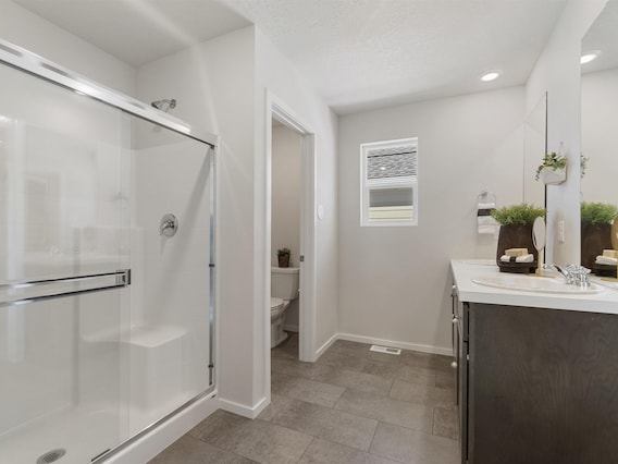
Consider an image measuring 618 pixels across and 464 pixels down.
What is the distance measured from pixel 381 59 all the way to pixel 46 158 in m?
2.38

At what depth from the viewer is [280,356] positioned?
288 cm

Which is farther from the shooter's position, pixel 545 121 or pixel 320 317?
pixel 320 317

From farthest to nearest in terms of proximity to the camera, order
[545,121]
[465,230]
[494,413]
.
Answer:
[465,230]
[545,121]
[494,413]

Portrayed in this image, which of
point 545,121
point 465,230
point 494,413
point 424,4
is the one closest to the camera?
point 494,413

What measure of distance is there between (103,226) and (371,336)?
265 cm

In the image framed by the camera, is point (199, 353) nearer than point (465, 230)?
Yes

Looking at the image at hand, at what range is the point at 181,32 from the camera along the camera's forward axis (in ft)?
6.66

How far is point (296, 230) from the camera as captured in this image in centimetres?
358

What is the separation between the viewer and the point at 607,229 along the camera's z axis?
1.43 m

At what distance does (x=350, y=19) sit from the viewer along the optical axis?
74.3 inches

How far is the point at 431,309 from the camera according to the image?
2.96 meters

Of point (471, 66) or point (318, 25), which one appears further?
point (471, 66)

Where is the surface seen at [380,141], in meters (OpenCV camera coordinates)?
(0.76, -0.97, 3.21)

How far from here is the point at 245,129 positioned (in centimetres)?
199

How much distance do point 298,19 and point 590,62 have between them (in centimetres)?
160

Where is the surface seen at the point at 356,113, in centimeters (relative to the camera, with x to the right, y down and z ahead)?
(52, -131, 332)

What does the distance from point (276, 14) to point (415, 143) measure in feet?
6.08

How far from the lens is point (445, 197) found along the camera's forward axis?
294 cm

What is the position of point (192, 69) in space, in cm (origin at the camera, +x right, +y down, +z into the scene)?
(-86, -120, 218)

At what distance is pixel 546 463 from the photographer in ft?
3.70

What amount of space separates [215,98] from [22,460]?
7.53ft

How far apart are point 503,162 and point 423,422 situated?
227cm
